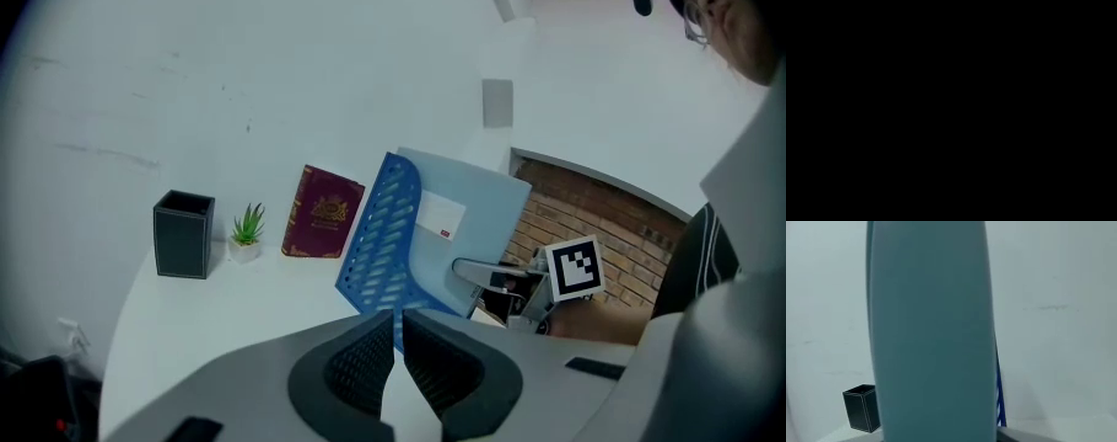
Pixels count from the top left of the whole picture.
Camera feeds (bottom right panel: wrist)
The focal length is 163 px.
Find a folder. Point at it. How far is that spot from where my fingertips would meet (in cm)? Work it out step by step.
Where the fingertips would meet: pixel (943, 416), depth: about 10.7 cm
Folder: pixel (932, 353), depth: about 5.9 cm
Forward = object depth - fingertip depth = 5.9 - 10.7 = -4.8 cm
Right of the fingertips: about -0.1 cm
Down from the fingertips: about -4.8 cm
Total distance = sqrt(forward^2 + right^2 + down^2) = sqrt((-4.8)^2 + (-0.1)^2 + (-4.8)^2) = 6.8 cm
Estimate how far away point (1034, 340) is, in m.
0.393
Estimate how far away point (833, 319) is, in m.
0.592
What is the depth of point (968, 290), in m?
0.062
